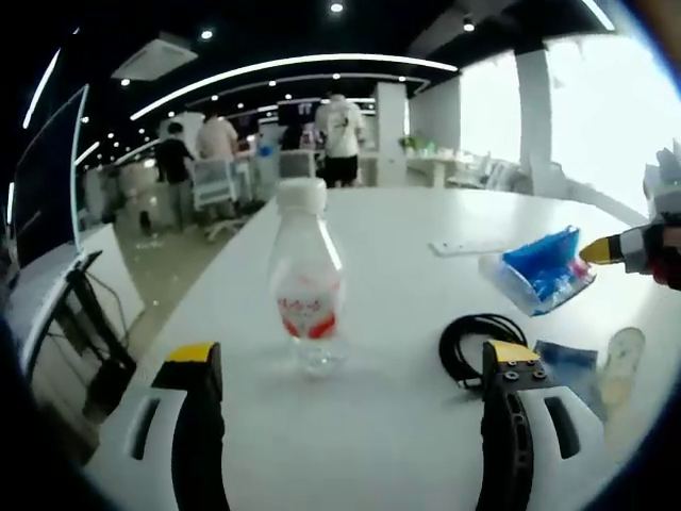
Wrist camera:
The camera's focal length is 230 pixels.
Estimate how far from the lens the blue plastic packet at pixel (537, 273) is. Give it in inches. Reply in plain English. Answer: The camera is separated from the blue plastic packet at pixel (537, 273) by 6.2 in.
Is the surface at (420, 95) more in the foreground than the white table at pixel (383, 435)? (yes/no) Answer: No
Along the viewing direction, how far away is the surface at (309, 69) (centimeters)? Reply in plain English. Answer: The depth of the surface at (309, 69) is 364.0 cm.
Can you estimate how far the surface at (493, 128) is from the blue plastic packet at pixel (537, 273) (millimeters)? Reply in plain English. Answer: The blue plastic packet at pixel (537, 273) and the surface at (493, 128) sit about 3855 mm from each other.
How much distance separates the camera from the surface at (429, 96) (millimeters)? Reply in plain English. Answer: In this image, the depth of the surface at (429, 96) is roughly 4535 mm.
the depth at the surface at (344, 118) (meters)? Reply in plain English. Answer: The surface at (344, 118) appears at a camera distance of 2.187 m.
